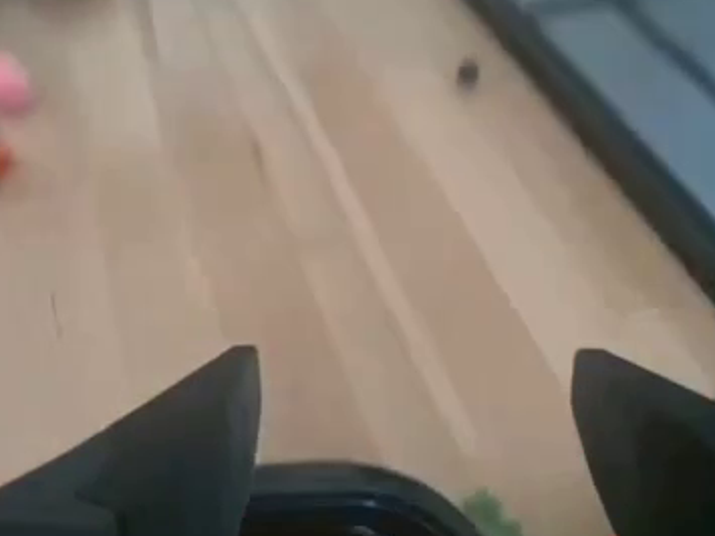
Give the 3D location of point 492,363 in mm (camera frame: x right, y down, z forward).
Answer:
(64, 46, 315)

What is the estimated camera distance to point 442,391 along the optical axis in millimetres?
304

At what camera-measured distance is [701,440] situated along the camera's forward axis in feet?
0.24

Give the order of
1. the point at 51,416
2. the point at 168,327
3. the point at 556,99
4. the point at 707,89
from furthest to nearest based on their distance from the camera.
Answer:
the point at 707,89 > the point at 556,99 > the point at 168,327 > the point at 51,416

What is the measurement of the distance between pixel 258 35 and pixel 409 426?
1.004 ft

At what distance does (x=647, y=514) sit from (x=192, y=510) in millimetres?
57

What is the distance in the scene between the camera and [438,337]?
0.32 m

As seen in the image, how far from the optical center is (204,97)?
0.42 meters

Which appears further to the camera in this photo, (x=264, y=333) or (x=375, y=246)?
(x=375, y=246)

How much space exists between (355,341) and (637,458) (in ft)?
0.78

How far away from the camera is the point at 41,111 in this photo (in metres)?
0.41

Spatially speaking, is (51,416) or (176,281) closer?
(51,416)

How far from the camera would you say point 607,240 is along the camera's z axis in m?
0.36

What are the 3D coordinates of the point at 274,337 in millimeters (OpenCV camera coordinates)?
(-40, 34, 317)

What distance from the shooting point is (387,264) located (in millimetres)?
347

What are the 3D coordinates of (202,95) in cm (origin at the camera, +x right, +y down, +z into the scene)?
(-10.0, -11.1, 42.3)

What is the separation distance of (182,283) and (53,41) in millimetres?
237

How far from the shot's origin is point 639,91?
1.77 m

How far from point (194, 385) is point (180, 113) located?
35.3 centimetres

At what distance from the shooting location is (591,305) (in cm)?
33.8

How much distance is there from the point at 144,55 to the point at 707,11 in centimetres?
209.3

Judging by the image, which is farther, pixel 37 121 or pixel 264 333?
pixel 37 121

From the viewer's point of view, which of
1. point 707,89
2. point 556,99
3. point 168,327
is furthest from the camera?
point 707,89
